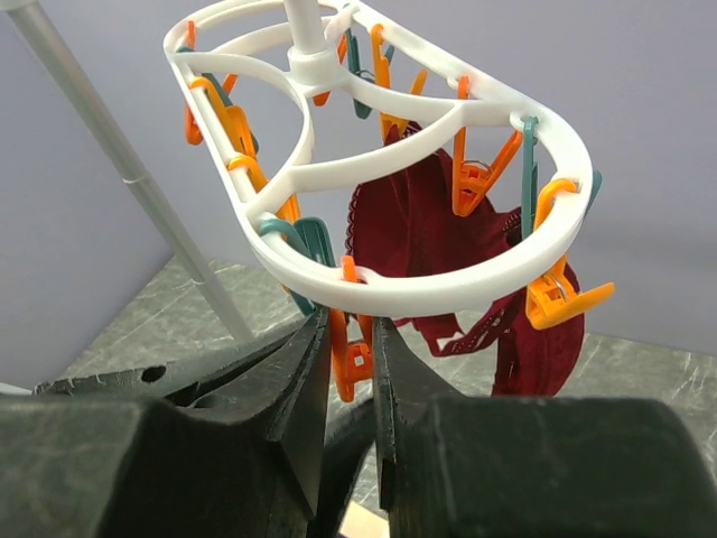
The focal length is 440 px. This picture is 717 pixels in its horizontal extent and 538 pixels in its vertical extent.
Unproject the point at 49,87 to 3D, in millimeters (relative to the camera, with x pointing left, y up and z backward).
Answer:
(532, 299, -729)

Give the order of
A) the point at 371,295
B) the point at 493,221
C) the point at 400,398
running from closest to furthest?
the point at 400,398
the point at 371,295
the point at 493,221

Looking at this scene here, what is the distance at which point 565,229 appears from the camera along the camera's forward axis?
0.438ft

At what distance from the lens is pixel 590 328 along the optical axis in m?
0.603

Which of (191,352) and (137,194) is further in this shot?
(191,352)

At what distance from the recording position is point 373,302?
0.125 meters

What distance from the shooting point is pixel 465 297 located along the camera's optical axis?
125mm

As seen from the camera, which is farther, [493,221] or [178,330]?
[178,330]

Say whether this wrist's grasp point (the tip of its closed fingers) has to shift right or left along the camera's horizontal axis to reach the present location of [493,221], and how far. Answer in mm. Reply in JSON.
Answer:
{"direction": "right", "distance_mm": 68}

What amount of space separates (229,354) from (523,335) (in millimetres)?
160

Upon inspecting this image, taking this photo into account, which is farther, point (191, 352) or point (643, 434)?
point (191, 352)

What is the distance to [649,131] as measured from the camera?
40.7 centimetres

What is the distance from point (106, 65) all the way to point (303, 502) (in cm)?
77.1

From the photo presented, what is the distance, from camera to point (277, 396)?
79mm

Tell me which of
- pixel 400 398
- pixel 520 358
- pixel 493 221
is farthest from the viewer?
pixel 520 358

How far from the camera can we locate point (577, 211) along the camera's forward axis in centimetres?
13.8

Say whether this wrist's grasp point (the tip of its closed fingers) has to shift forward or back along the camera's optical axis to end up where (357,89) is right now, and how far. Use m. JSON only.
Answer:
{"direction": "forward", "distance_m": 0.056}

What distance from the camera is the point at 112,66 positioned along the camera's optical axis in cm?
65.4

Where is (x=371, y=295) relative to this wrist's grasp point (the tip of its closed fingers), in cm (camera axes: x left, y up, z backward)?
(-0.6, 1.0, 2.5)

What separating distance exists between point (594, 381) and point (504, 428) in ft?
1.983

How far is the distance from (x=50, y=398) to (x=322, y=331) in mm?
90

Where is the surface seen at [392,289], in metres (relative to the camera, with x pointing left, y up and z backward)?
(-0.007, -0.006, -0.123)

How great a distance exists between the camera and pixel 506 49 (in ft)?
1.368

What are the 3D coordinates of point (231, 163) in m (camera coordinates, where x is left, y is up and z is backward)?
(0.053, 0.040, -0.170)

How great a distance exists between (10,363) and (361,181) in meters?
0.844

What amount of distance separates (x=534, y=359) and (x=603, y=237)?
1.028ft

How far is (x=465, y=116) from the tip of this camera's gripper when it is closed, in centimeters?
9.9
